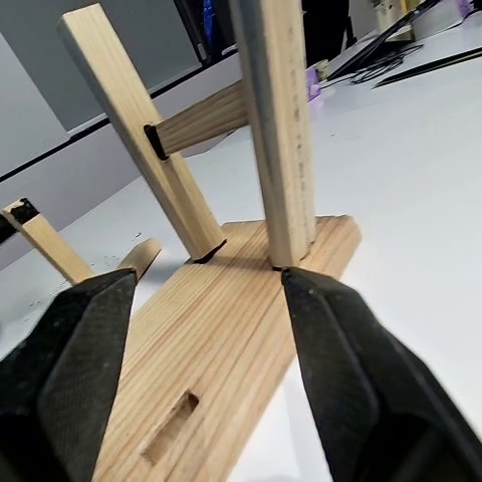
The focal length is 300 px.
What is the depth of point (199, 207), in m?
0.264
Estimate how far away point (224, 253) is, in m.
0.273
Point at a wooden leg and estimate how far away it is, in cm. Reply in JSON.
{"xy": [268, 25], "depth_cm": 14.3}
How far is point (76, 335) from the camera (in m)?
0.064
